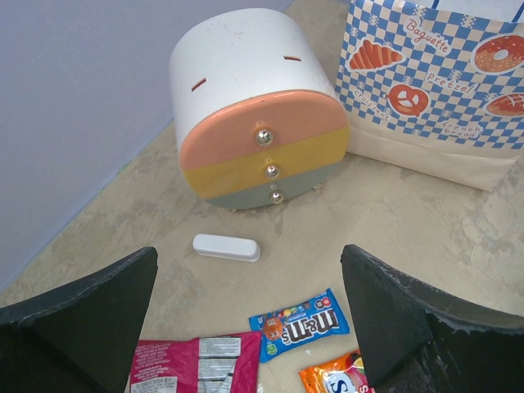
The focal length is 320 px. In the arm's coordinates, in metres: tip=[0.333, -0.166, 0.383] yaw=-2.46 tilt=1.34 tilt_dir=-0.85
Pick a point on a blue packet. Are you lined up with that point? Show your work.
Blue packet: at (288, 327)
Spot straight below the gripper: (293, 333)
Offset right in the picture ~ -0.007 m
Offset up in the picture ~ 0.008 m
Picture right, in the arm's axes = (cos(yaw), sin(yaw)) = (cos(-2.46), sin(-2.46)) = (-0.777, -0.630)
Picture up, in the arm's axes = (-sin(yaw), cos(yaw)) = (0.630, -0.777)
Move = offset right * picture right + offset up * picture up = -0.007 * (-0.777, -0.630) + 0.008 * (0.630, -0.777) = (0.010, -0.002) m
Goal = tip + move = (0.333, -0.166) + (0.010, -0.002) = (0.343, -0.168) m
Length of the move = sqrt(0.010**2 + (-0.002)**2) = 0.010 m
Lined up (within 0.02 m)? 0.010 < 0.02, so yes
